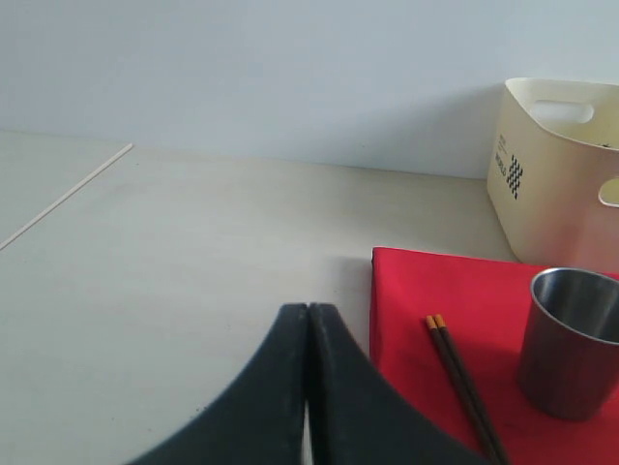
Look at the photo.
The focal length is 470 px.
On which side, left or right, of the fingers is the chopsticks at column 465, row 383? right
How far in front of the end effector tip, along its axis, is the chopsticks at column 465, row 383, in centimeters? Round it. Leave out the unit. 16
